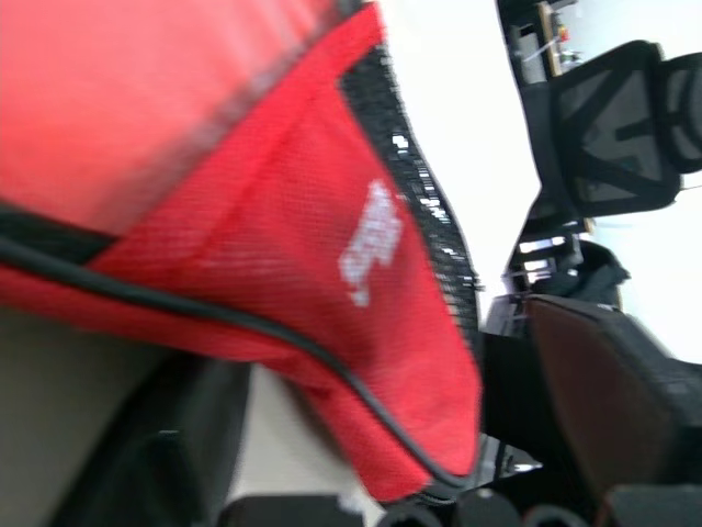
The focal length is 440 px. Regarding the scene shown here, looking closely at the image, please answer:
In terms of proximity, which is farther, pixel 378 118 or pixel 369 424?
pixel 378 118

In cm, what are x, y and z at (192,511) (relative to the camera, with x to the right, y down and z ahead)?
(-2.4, 3.7, 6.5)

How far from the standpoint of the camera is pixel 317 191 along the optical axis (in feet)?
0.323

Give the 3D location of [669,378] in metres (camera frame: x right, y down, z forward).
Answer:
(0.050, 0.018, 0.067)

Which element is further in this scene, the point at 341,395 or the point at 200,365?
the point at 341,395

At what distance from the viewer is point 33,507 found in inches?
3.00

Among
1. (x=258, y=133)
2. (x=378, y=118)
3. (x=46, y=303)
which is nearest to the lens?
(x=46, y=303)

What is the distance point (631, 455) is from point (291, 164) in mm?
82

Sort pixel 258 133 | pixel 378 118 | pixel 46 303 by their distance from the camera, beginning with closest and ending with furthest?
pixel 46 303 < pixel 258 133 < pixel 378 118

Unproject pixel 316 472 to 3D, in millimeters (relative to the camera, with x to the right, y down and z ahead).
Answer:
(-9, 53, 111)

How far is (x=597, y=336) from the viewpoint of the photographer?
0.078 m

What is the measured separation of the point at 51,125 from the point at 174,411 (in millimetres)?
60

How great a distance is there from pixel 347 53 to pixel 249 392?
0.330 ft

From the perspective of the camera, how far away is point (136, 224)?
0.082m

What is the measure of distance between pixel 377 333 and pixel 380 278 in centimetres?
1.5

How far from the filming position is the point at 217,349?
0.247 ft

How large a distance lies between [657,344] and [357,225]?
0.068 m

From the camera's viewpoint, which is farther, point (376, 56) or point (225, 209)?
point (376, 56)

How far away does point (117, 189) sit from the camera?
8.3 centimetres

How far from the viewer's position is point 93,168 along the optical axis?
82 millimetres

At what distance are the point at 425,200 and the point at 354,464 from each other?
9.3 cm

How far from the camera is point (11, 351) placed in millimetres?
75

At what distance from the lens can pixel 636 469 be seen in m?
0.070
